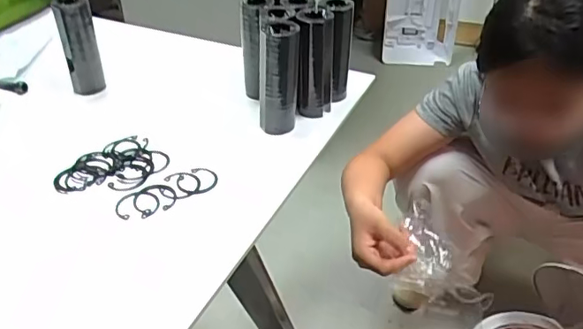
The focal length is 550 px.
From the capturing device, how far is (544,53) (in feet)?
2.377

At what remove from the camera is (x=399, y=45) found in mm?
2503

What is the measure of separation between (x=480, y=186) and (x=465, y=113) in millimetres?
142

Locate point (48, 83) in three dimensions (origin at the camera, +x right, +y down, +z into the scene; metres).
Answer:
(-0.367, -0.122, 0.828)

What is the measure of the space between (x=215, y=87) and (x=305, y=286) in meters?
0.721

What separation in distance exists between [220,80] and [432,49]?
6.128 feet

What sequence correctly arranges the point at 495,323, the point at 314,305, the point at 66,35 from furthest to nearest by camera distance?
the point at 314,305
the point at 495,323
the point at 66,35

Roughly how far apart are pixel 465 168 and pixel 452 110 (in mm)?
110

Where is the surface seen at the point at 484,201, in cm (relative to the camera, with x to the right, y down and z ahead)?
(35.9, 6.8, 102.0)

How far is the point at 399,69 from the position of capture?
2.392m

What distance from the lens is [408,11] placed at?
8.081 feet

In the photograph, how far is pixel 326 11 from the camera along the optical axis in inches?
20.66

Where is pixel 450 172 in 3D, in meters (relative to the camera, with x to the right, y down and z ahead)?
(0.284, 0.015, 0.976)

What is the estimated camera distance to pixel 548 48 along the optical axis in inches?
28.07

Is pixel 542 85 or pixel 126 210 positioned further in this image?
pixel 542 85

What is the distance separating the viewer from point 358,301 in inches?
53.93

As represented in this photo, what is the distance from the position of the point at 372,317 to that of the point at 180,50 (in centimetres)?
87.4

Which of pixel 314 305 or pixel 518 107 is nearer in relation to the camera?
pixel 518 107

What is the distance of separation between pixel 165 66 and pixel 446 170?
0.514 m

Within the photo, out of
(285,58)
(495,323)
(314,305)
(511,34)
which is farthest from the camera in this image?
(314,305)

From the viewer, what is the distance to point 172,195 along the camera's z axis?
18.39 inches

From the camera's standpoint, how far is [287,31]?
49.0cm
